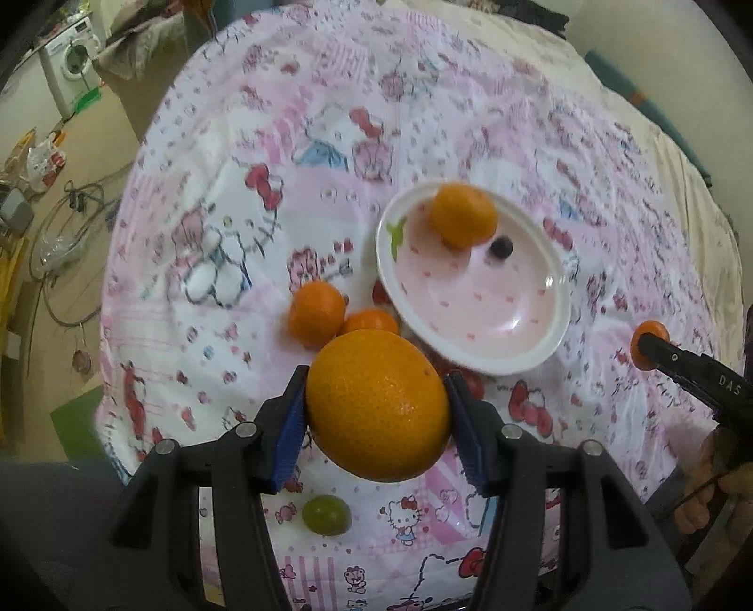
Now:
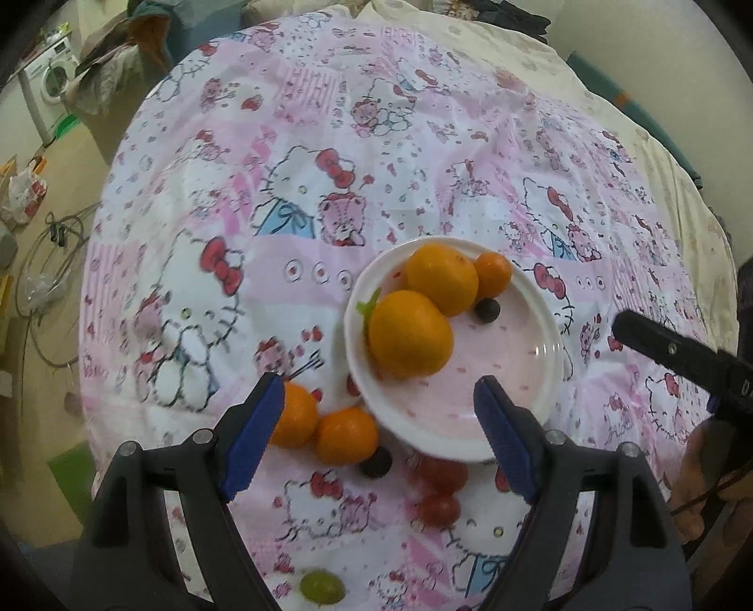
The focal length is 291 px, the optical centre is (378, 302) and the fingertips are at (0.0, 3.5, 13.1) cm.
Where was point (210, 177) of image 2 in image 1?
[255, 120]
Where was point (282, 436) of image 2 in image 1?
[309, 330]
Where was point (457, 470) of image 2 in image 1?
[477, 381]
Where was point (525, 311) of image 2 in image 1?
[535, 255]
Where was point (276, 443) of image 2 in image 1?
[303, 339]
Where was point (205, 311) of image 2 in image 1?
[246, 219]
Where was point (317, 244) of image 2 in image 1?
[351, 177]
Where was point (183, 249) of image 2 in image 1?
[230, 170]
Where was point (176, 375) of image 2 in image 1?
[210, 274]
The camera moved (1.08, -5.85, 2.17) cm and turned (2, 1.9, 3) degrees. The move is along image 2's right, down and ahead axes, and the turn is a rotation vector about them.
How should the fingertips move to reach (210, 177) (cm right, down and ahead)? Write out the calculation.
In image 1: (255, 120)
Lens distortion: too large to triangulate
Depth ≈ 22.4 cm
Right of the camera ≈ -15.9 cm
Down from the camera ≈ -11.8 cm
From the fingertips = (right, down, depth) − fingertips = (-15.9, -11.8, 22.4) − (0.0, 3.5, 13.1) = (-15.9, -15.3, 9.3) cm
Between the fingers? no
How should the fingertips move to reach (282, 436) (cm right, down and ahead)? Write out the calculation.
In image 1: (309, 330)
Lens distortion: too large to triangulate
Depth ≈ 15.6 cm
Right of the camera ≈ -5.8 cm
Down from the camera ≈ 8.2 cm
From the fingertips = (right, down, depth) − fingertips = (-5.8, 8.2, 15.6) − (0.0, 3.5, 13.1) = (-5.8, 4.7, 2.5) cm
Between the fingers? no
